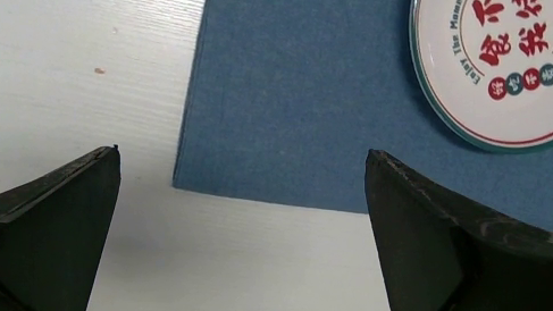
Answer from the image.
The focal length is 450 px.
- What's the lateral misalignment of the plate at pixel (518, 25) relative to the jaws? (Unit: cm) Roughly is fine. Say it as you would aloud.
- right twenty-two centimetres
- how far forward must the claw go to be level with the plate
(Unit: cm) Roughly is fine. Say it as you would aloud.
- twenty centimetres
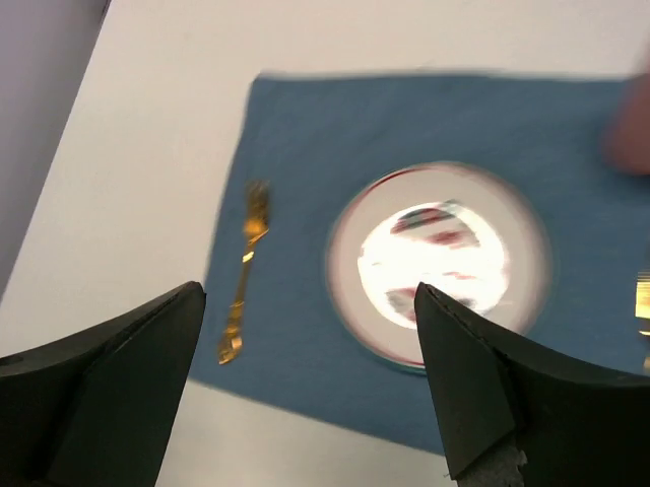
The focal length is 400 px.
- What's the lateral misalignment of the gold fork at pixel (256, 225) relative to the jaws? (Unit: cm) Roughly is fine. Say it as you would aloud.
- left seven centimetres
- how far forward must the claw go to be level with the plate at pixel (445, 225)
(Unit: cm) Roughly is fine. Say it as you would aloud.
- eighteen centimetres
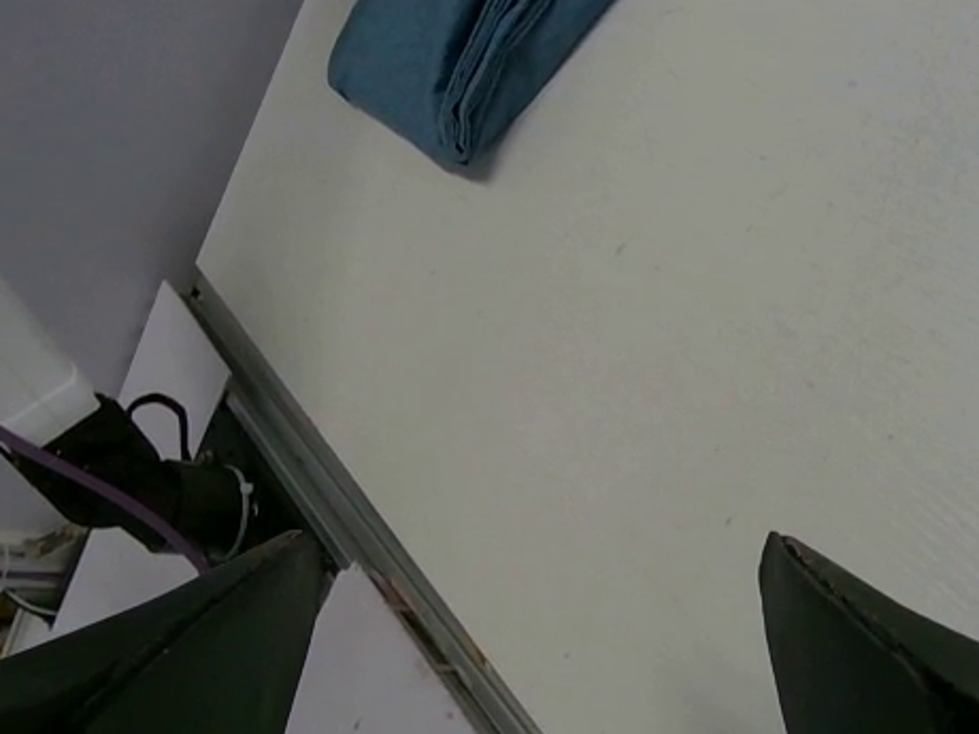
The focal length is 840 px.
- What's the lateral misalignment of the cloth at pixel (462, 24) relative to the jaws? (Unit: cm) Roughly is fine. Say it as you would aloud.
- left six centimetres
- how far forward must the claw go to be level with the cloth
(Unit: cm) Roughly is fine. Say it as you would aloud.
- thirty-nine centimetres
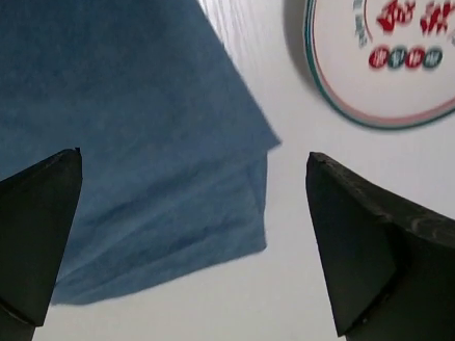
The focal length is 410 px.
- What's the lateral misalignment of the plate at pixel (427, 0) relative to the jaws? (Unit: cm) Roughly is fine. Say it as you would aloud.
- right sixteen centimetres
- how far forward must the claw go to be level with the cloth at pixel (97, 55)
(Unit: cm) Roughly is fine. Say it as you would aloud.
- nine centimetres
